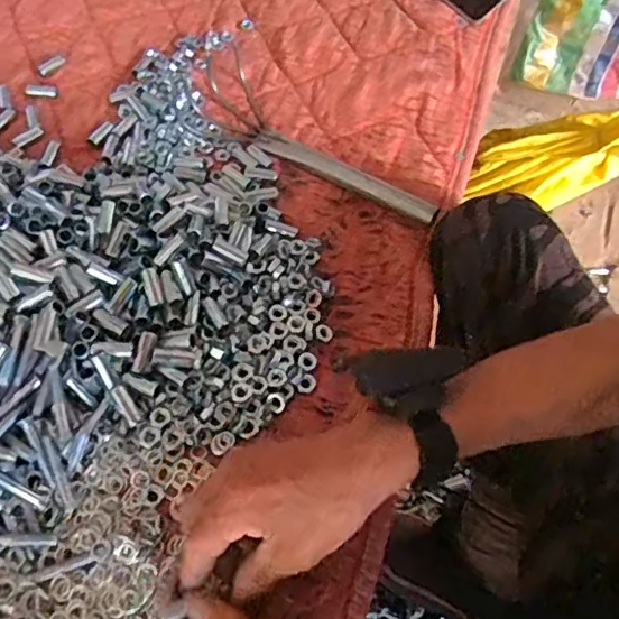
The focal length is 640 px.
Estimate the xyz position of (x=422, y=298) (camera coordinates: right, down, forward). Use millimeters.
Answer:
(104, -12, 589)

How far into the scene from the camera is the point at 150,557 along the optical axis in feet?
1.547

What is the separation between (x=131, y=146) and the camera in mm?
637

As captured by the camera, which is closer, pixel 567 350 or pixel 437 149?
pixel 567 350

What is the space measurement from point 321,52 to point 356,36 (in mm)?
56

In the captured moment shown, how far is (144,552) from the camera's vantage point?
47.1cm

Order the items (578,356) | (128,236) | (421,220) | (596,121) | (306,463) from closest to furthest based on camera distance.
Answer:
(306,463), (578,356), (128,236), (421,220), (596,121)

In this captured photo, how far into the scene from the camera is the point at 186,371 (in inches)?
20.78

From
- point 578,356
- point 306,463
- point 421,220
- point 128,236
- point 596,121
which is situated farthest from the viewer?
point 596,121

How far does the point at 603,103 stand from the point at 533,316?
0.789 meters

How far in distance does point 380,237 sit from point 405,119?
0.540 ft

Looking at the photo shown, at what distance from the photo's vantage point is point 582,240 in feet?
3.919

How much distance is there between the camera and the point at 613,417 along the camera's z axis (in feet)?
1.463

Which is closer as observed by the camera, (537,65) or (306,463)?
(306,463)

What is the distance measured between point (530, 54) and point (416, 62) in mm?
383

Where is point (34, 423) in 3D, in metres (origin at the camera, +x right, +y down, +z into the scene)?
(-0.202, 0.081, 0.490)

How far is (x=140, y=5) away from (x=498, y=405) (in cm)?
65.5

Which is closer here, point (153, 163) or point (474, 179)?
point (153, 163)

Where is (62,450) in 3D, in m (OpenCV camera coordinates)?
(-0.182, 0.101, 0.494)

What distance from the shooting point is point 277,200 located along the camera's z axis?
64.4 cm

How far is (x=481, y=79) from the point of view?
0.742 metres

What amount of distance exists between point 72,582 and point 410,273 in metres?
0.363

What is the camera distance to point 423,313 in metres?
0.585
